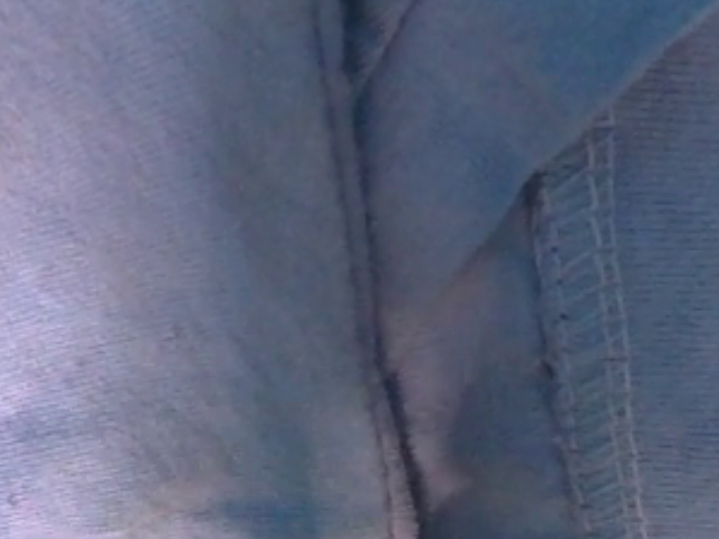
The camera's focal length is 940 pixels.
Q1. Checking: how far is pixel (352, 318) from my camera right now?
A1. 81 mm.

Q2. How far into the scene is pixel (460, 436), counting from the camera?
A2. 92 mm.

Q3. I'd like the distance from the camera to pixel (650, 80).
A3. 74 mm.

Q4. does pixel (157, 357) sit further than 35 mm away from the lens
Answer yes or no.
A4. Yes.

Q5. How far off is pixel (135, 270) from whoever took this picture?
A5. 82 mm.

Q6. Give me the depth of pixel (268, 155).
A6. 75 mm.

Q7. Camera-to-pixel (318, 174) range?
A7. 75 mm.

